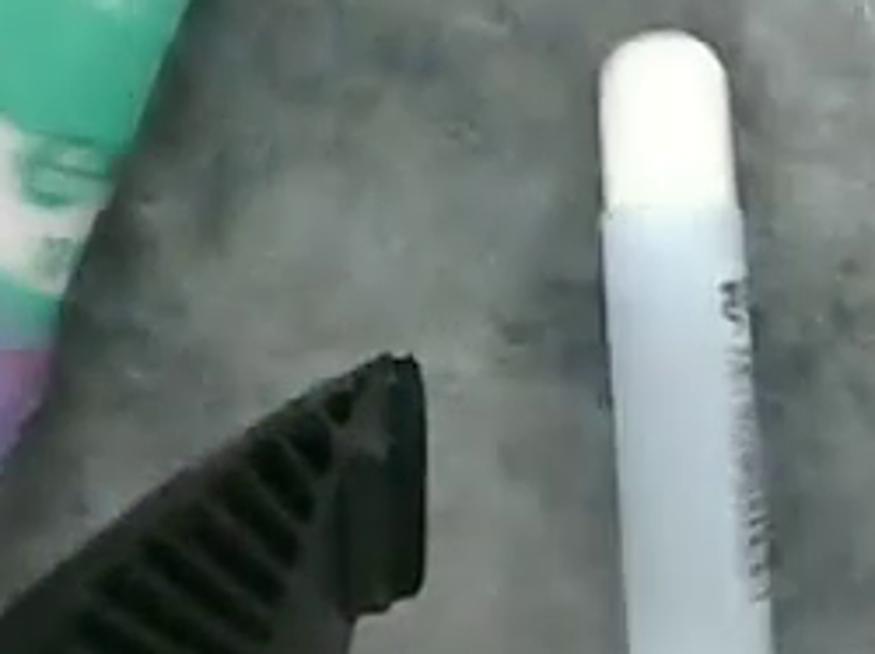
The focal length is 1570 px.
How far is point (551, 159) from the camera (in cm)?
15.1
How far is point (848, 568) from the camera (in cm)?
14.5
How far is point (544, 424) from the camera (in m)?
0.148
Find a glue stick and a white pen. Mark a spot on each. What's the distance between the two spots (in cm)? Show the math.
Glue stick: at (40, 120), depth ≈ 13.9 cm
White pen: at (673, 264), depth ≈ 13.7 cm
Gap in the image plane ≈ 5.7 cm
Depth gap = 13.9 - 13.7 = 0.2 cm
Straight-line distance = √(gap in the image plane² + depth gap²) = √(5.7² + 0.2²) = 5.7 cm
